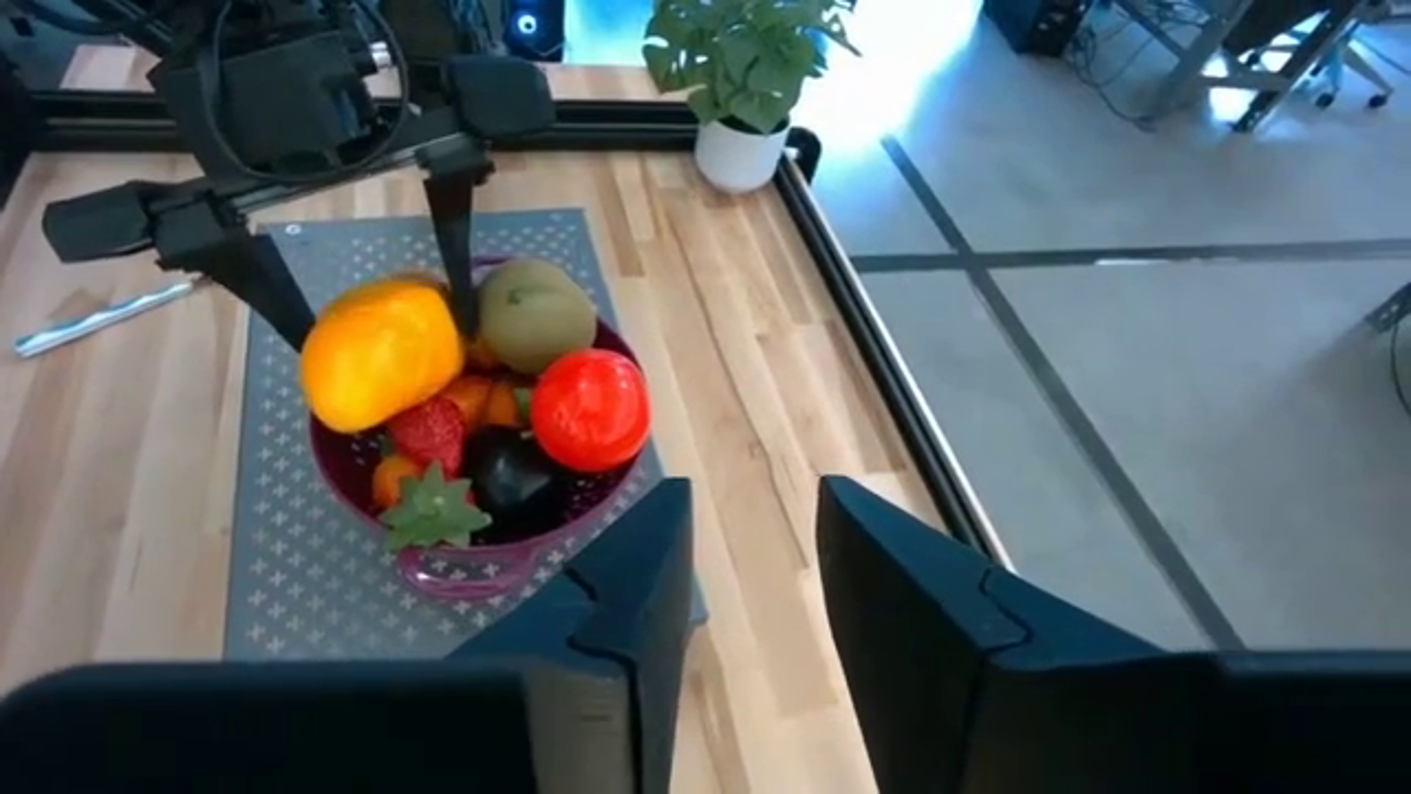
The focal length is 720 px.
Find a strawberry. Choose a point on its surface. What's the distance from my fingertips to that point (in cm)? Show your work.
Where the fingertips would meet: at (772, 514), depth ~ 10.9 cm
Strawberry: at (431, 431), depth ~ 30.6 cm
Forward = object depth - fingertip depth = 30.6 - 10.9 = 19.7 cm
Right of the fingertips ~ -12.6 cm
Down from the fingertips ~ -0.2 cm
Total distance = sqrt(forward**2 + right**2 + down**2) = sqrt(19.7**2 + (-12.6)**2 + (-0.2)**2) = 23.4 cm
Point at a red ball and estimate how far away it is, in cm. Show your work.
Location: (589, 409)
Edges: (589, 349), (589, 473)
Size in the image = 473 - 349 = 124 px
Physical size ~ 5.3 cm
Distance = focal length * physical size / size in the image = 720 * 5.3 / 124 = 30.8 cm
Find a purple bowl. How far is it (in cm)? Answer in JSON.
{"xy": [475, 563], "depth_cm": 29.2}
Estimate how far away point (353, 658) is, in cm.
32.1
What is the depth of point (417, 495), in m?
0.290
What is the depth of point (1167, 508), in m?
1.819
